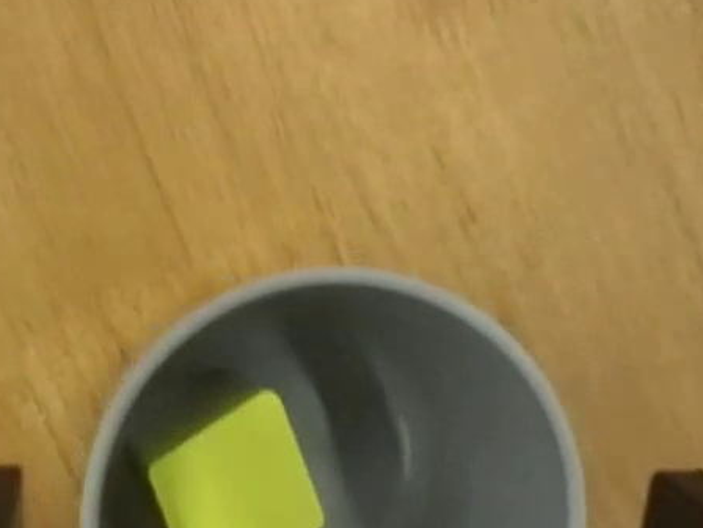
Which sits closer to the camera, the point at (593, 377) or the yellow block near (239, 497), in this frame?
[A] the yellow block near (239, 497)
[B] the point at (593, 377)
[A]
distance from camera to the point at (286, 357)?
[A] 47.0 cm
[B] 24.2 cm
[B]
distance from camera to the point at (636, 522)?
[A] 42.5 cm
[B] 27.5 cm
[B]
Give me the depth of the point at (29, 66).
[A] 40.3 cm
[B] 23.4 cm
[B]
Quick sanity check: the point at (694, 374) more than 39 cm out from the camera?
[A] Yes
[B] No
[B]
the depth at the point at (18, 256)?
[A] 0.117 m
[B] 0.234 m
[B]
